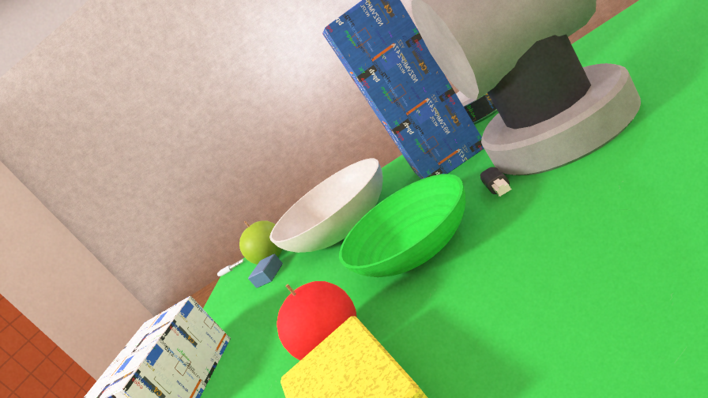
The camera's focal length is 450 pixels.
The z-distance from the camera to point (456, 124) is fifty centimetres.
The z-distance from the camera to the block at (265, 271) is fifty-seven centimetres.
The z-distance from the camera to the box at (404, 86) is forty-eight centimetres.
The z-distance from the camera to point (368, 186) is fifty centimetres.
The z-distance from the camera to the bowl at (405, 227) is forty-five centimetres.
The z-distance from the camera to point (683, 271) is twenty-two centimetres.
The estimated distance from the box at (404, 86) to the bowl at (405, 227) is sixteen centimetres.
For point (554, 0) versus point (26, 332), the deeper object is point (26, 332).
